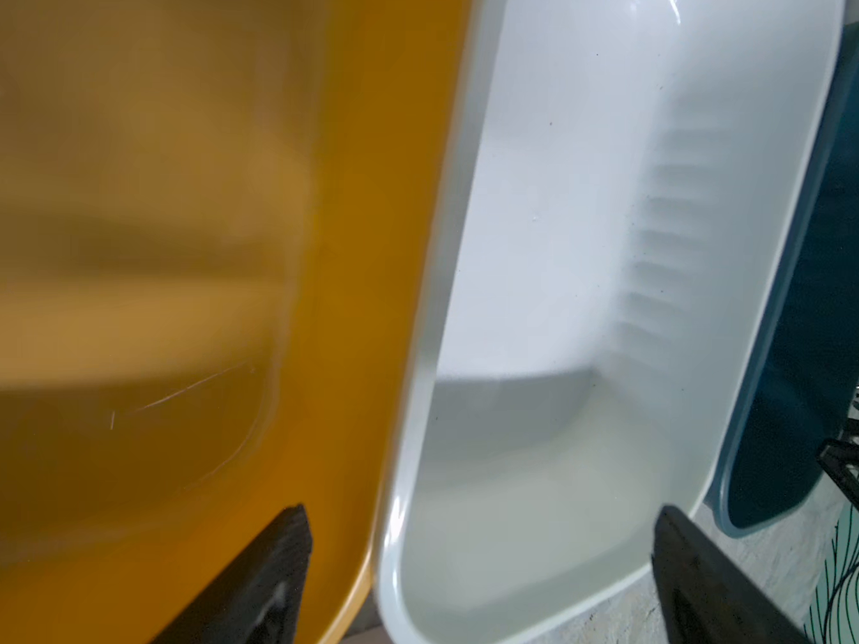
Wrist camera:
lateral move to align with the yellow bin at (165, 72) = Left by 80 mm.
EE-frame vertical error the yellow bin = Up by 83 mm.
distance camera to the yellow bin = 109 mm.
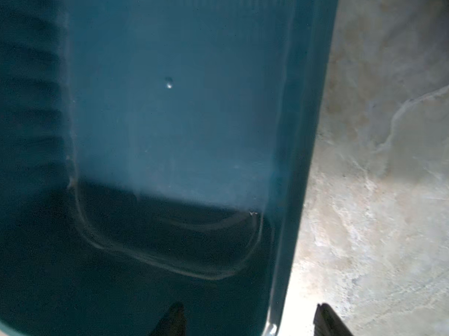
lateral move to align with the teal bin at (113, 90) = Left by 83 mm.
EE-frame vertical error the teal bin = Up by 64 mm.
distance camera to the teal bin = 155 mm.
